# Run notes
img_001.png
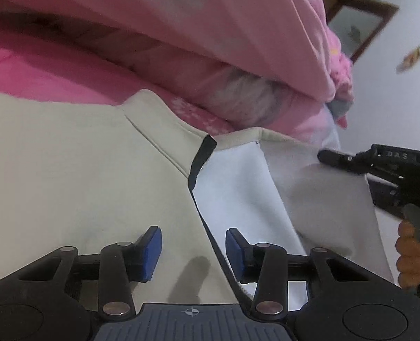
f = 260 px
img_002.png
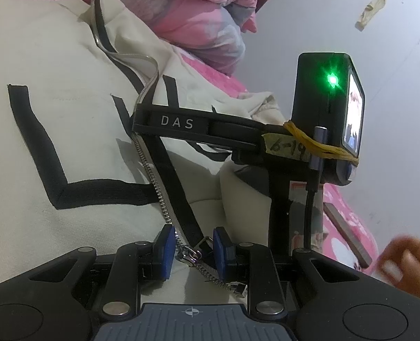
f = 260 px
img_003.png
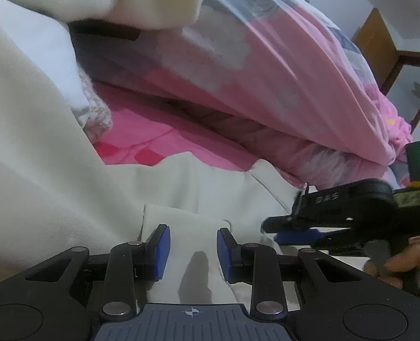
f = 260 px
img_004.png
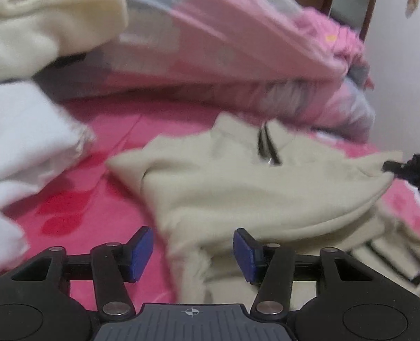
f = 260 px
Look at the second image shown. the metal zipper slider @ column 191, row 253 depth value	14.3cm
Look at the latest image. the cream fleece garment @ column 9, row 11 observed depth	16.1cm
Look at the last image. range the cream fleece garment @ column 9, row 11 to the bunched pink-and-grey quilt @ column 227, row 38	33.3cm
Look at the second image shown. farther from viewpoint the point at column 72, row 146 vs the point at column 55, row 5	the point at column 55, row 5
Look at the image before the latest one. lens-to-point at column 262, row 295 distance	6.7cm
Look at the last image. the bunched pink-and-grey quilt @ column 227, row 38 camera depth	39.8cm
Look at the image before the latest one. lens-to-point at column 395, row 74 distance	213.5cm
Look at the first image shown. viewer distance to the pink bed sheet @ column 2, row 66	17.3cm
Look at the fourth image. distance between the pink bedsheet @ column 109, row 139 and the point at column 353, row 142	77.1cm
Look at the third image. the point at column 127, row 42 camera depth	31.1cm
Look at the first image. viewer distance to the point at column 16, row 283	5.7cm
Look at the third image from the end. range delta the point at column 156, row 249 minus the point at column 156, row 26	-48.6cm
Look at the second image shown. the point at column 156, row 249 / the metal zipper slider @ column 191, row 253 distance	4.5cm
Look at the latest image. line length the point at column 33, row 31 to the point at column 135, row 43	18.1cm
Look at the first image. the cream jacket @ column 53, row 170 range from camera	12.6cm
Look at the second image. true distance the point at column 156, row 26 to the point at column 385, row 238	142.5cm
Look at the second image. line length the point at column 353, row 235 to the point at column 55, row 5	67.3cm
